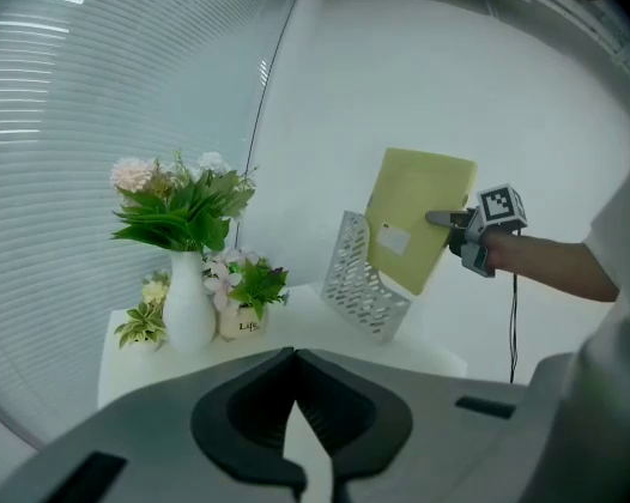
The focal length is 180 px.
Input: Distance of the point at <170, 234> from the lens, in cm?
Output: 19.9 centimetres
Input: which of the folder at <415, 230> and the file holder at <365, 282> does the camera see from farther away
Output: The file holder
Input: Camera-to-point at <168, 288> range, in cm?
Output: 31.6 centimetres
